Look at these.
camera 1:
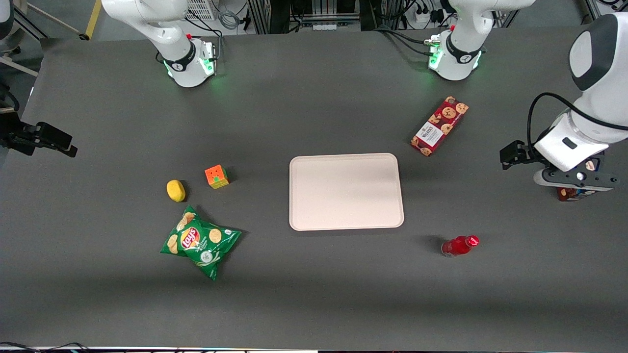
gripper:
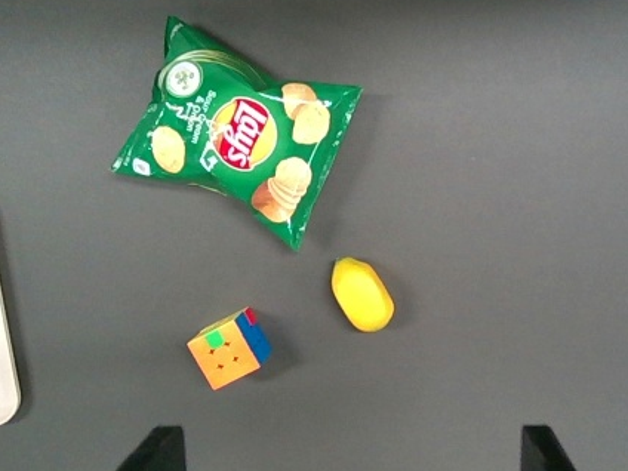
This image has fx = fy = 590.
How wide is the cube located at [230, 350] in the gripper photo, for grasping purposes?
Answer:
About 0.069 m.
